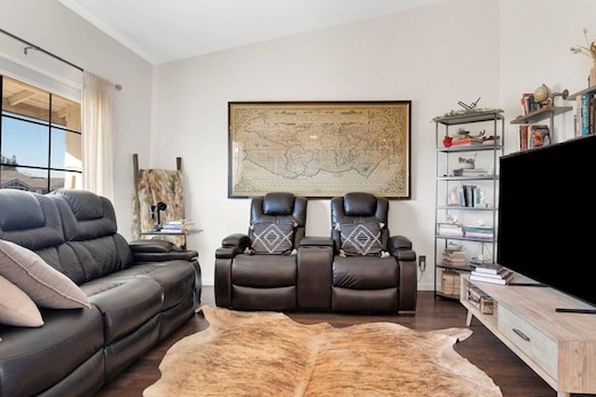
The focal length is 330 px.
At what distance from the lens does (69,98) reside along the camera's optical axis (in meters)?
3.15

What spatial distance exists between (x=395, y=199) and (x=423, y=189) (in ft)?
1.12

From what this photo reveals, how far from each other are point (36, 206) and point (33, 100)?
45.5 inches

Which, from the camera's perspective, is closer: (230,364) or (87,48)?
(230,364)

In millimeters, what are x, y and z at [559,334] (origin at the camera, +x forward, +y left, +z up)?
(1522, -1233, -639)

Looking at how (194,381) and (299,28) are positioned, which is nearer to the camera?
(194,381)

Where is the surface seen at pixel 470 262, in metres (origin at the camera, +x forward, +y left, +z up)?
(3.19, -1.69, -0.62)

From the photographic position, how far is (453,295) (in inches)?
132

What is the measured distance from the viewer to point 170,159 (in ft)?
13.9

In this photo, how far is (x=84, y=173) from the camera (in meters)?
3.18

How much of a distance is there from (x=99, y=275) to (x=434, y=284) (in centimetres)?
311

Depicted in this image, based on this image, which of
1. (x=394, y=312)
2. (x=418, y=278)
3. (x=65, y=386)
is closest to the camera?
(x=65, y=386)

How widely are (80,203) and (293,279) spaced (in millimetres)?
1816

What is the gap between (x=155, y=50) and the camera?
12.9ft

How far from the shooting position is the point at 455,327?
2.65 m

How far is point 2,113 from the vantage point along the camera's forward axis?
102 inches

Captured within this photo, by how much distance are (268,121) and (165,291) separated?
230 cm

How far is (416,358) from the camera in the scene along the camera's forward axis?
212cm

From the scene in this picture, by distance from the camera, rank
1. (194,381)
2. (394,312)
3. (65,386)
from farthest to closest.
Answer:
(394,312) → (194,381) → (65,386)

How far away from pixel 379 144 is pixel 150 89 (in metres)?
2.92

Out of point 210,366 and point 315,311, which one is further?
point 315,311

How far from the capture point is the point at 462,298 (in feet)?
8.98

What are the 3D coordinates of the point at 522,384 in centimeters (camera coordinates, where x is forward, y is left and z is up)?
(184, -126, -104)
